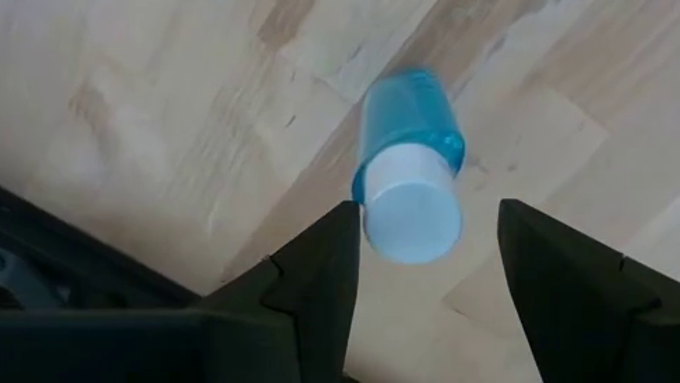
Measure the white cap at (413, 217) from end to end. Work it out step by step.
True size ≈ 3.0 cm
Opposite edges: (413, 144), (413, 263)
Size in the image = 263 - 144 = 119 px
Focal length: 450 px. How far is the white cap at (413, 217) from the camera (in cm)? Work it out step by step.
Distance = focal length × true size / size in the image = 450 × 3.0 / 119 = 11.3 cm
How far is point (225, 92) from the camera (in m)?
0.19
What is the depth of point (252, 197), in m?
0.21
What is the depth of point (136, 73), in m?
0.19
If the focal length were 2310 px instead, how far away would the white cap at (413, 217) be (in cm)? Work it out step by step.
Distance = focal length × true size / size in the image = 2310 × 3.0 / 119 = 58.2 cm
